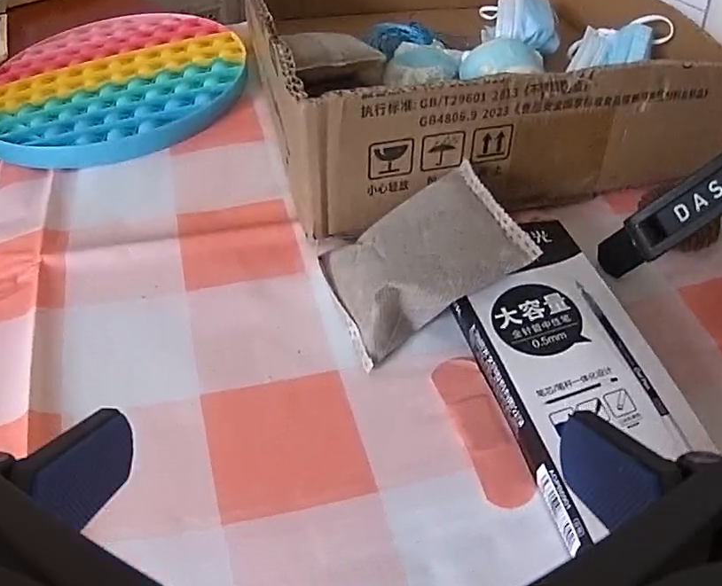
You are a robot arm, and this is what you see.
**Question:** what depth is the point at [105, 320] at
(in mm)
**Answer:** 273

**Question:** between the point at [88, 410] and the cardboard box at [497, 126] which is further from camera
**Answer:** cardboard box at [497, 126]

**Question:** Of the grey sachet at [417, 268] and the point at [682, 506], which lies nearer to the camera?
**Answer:** point at [682, 506]

**Question:** For this image, is the camera closer to the point at [477, 559] or not, when compared with the point at [173, 301]?
**Answer:** yep

